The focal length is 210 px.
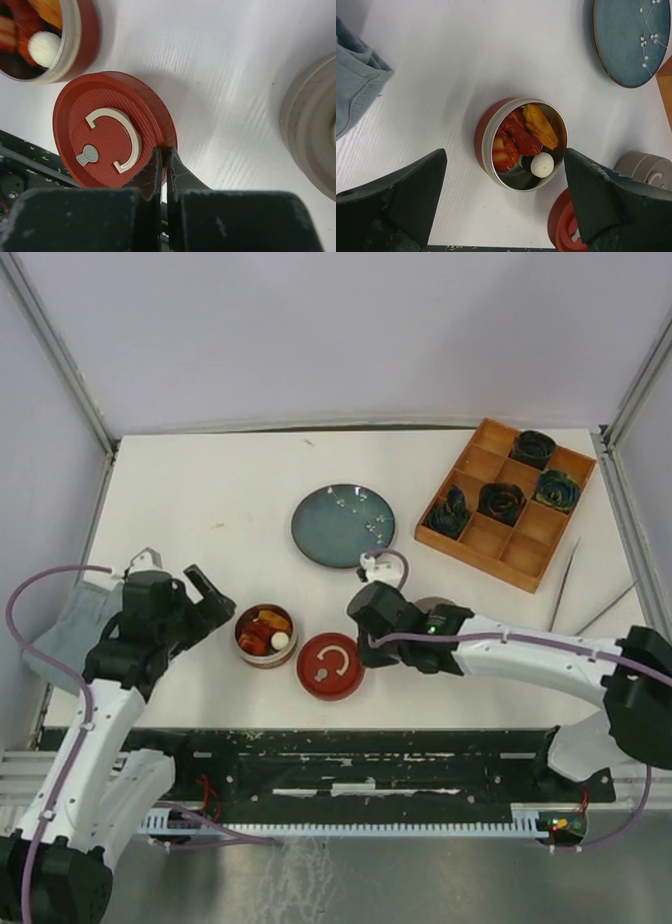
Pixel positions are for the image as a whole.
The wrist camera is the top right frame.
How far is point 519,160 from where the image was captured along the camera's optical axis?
0.28 metres

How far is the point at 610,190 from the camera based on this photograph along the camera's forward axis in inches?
3.18

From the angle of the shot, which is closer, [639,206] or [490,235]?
[639,206]

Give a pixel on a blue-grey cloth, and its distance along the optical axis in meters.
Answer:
(357, 78), 0.169 meters

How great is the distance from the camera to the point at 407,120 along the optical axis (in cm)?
22.4

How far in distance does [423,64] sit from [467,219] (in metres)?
0.20

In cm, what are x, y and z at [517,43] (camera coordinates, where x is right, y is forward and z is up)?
(1.4, 27.3, 10.9)

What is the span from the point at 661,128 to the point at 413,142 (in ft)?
1.73

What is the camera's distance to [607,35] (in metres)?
0.34

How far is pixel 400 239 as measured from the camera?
84mm

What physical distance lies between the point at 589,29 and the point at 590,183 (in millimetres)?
306

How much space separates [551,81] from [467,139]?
151 mm

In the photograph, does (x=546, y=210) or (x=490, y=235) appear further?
(x=546, y=210)

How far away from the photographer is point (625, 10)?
348 mm

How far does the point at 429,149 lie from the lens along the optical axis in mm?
239

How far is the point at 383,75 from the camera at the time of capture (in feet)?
0.60

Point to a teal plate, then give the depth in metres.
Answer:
[632,39], 0.369 metres

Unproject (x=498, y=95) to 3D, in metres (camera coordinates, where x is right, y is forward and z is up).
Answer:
(-0.012, 0.270, 0.040)

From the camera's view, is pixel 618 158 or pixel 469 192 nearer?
pixel 469 192
